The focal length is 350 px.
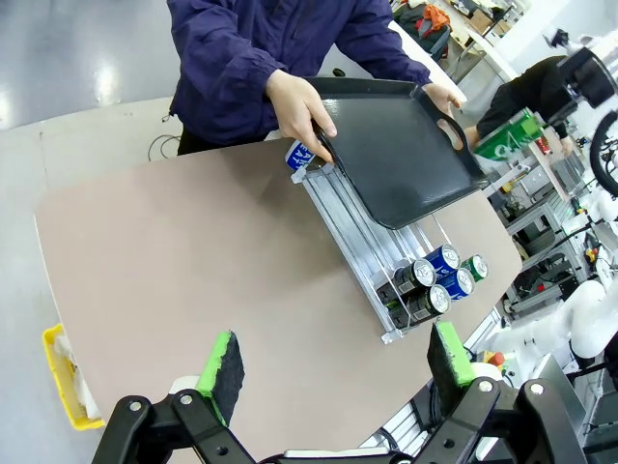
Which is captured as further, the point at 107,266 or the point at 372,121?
the point at 372,121

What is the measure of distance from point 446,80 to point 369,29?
1026mm

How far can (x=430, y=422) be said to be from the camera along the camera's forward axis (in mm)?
746

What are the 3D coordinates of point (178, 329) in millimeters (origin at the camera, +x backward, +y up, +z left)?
(-474, -136, 190)

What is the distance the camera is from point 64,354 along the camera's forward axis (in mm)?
954

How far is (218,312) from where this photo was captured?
516 millimetres

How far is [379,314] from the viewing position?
2.130 feet

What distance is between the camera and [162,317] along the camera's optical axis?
0.47 m

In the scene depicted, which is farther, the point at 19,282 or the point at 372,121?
the point at 19,282

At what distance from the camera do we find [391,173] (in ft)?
1.86

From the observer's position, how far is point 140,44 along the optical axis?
190.0 centimetres

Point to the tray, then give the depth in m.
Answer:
(397, 145), 0.617 m

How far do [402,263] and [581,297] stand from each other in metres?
0.55

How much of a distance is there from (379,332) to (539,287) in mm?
2378

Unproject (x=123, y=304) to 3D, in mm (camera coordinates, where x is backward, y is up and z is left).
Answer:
(-451, -98, 268)

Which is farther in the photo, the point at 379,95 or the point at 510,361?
the point at 510,361

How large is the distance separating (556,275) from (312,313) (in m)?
2.51

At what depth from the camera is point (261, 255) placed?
59.3 cm
